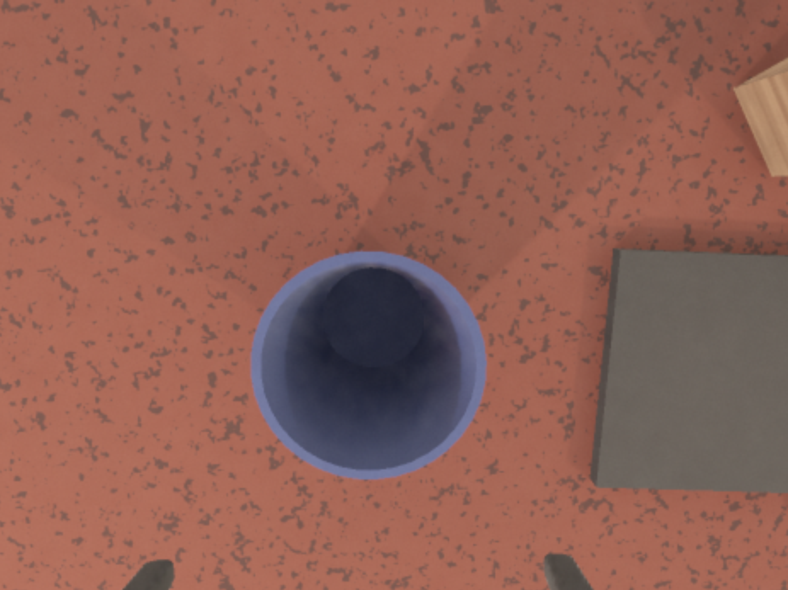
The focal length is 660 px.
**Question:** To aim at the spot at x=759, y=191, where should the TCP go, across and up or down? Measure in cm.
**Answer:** Right by 15.9 cm; up by 6.8 cm.

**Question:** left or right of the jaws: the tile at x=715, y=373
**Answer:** Right.

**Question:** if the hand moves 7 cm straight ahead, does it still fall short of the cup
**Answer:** Yes.

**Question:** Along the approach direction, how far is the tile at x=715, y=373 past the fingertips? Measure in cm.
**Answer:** 16.0 cm.

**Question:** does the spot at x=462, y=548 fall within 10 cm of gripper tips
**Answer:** No.

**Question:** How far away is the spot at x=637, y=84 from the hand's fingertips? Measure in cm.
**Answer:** 22.9 cm.

